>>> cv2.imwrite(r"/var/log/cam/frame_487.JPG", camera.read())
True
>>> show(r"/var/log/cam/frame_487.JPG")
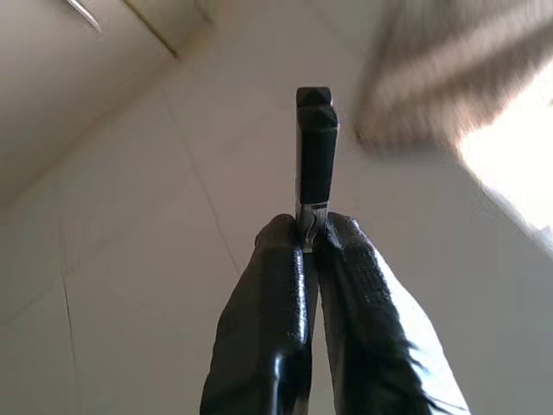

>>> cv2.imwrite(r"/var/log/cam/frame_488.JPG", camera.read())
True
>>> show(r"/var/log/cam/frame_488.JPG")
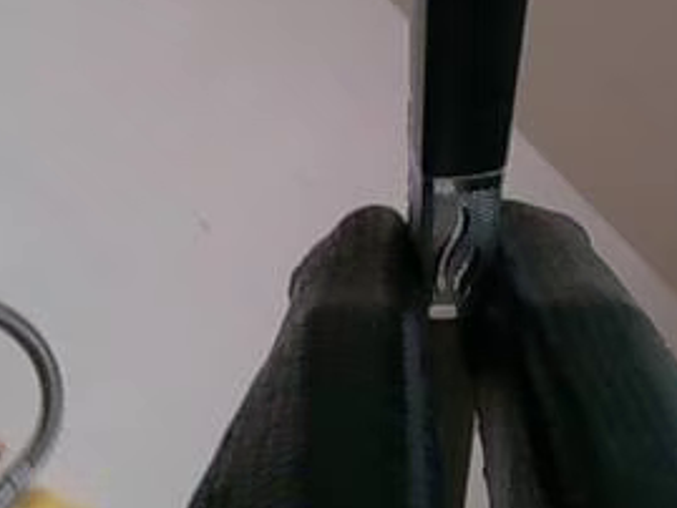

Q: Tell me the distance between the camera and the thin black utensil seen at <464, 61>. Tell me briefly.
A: 7.7 cm.
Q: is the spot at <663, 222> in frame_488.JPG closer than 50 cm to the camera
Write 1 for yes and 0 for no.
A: 0
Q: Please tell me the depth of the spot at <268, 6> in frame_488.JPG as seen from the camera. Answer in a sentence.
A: The depth is 92.0 cm.
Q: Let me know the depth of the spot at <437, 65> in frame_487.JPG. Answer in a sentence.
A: It's roughly 39.6 cm from the lens.
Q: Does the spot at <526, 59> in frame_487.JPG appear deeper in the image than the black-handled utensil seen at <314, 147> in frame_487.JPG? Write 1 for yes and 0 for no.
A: 1
